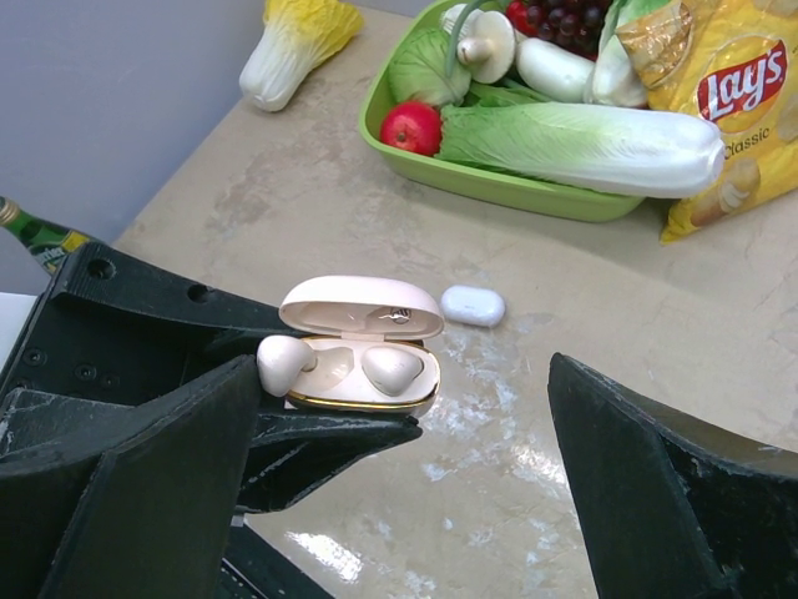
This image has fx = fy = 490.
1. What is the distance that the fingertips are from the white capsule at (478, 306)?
Around 36.2 centimeters to the white capsule at (478, 306).
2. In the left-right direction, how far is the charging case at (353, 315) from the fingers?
Roughly 1.6 centimeters left.
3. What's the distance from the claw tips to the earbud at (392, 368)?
The earbud at (392, 368) is 0.6 centimeters away.
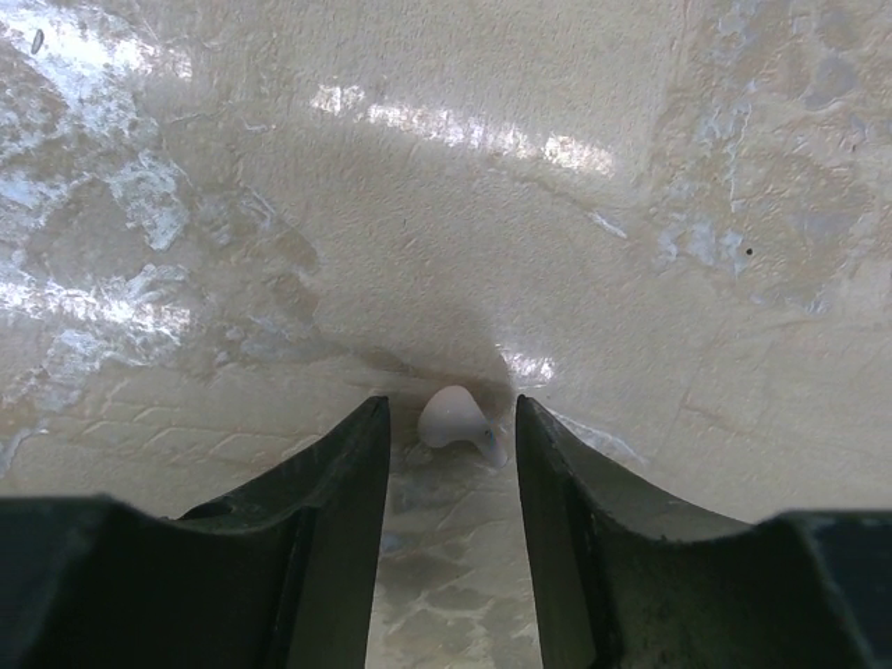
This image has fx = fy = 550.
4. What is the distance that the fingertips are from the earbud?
Around 0.4 centimeters to the earbud.
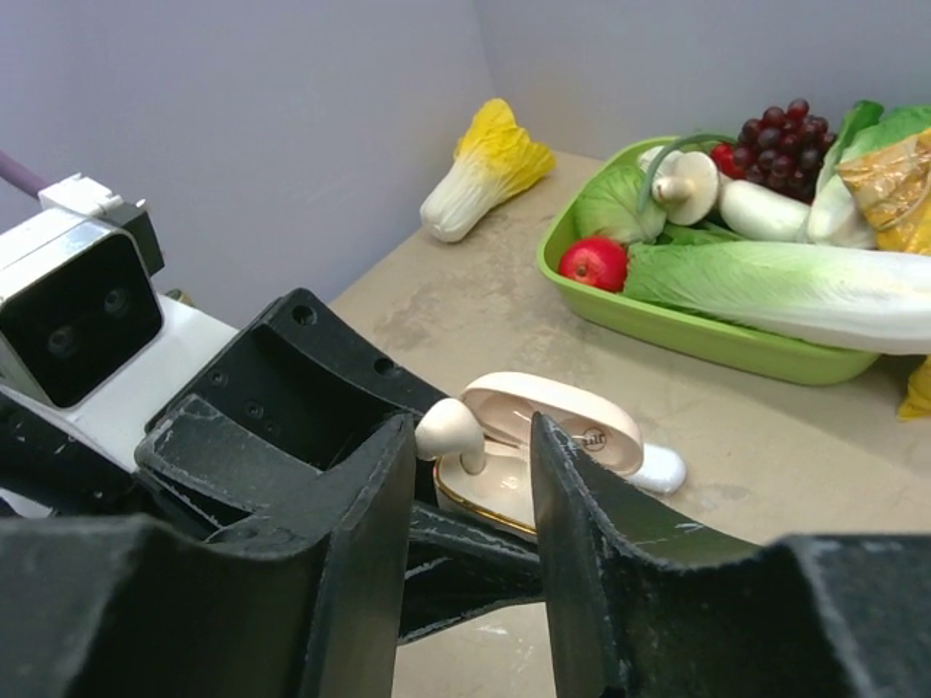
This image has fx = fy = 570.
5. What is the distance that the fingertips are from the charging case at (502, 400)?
Around 1.4 centimeters to the charging case.
